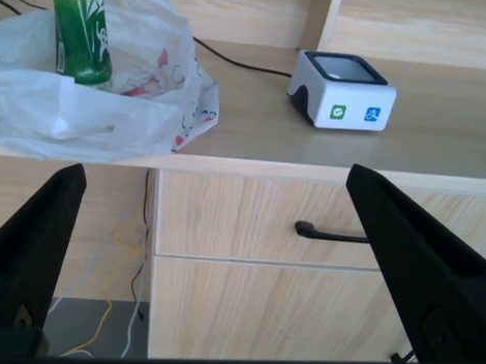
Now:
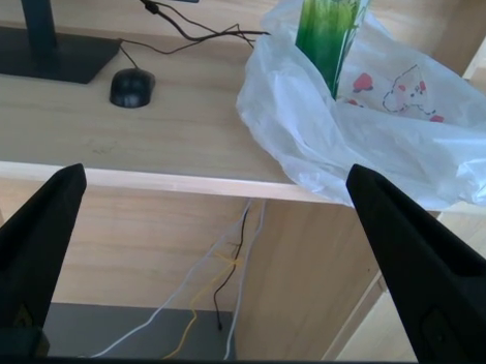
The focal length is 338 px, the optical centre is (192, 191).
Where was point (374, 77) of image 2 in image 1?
[170, 52]
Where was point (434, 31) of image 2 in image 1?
[300, 19]
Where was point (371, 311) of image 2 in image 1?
[153, 277]
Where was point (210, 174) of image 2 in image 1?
out of view
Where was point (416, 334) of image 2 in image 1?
on the gripper
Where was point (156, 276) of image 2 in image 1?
[71, 265]
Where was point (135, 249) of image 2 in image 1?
hidden
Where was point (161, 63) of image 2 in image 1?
hidden
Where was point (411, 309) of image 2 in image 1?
on the gripper
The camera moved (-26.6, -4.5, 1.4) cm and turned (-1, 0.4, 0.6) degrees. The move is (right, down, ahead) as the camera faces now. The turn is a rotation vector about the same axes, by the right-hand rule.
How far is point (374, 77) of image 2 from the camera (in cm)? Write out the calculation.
Same point in image 1: (170, 52)
Lens distortion: small
Corrected for the turn = (170, 52) rotated by (1, -0.4, -0.6) degrees = (166, 45)
Shift in x = 166 − 374 = -208 px
Pixels from centre = 166 − 192 = -26 px
Depth = (focal length × move right − pixels from centre × move ahead) ÷ shift = (338 × (-26.6) − (-26) × 1.4) ÷ (-208) = (-8990.8 − (-36.4)) ÷ (-208) = -8954.4 ÷ (-208) = 43.0 cm
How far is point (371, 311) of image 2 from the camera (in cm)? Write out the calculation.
Same point in image 1: (153, 277)
Lens distortion: small
Corrected for the turn = (153, 277) rotated by (1, -0.4, -0.6) degrees = (152, 271)
Shift in x = 152 − 371 = -219 px
Pixels from centre = 152 − 192 = -40 px
Depth = (focal length × move right − pixels from centre × move ahead) ÷ shift = (338 × (-26.6) − (-40) × 1.4) ÷ (-219) = (-8990.8 − (-56)) ÷ (-219) = -8934.8 ÷ (-219) = 40.8 cm
